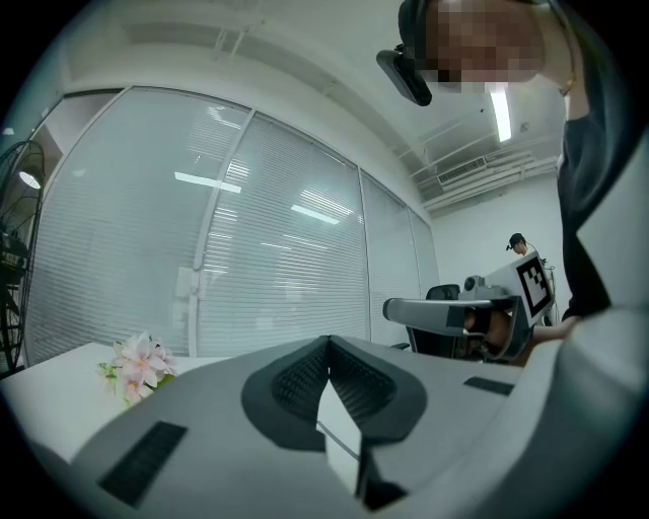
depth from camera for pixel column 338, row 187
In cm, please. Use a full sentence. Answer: Pixel column 338, row 187 lies at roughly 119.0 centimetres from the camera.
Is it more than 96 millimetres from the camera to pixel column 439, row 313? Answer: Yes.
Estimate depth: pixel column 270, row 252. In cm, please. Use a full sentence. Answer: The range from the camera to pixel column 270, row 252 is 77.3 centimetres.
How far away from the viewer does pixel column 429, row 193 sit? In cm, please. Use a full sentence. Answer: Relative to the camera, pixel column 429, row 193 sits at a depth of 264.0 centimetres.
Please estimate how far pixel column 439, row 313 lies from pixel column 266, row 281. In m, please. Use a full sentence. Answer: In the real scene, pixel column 439, row 313 and pixel column 266, row 281 are separated by 0.736 metres, point to point.
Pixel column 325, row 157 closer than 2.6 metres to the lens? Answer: Yes.
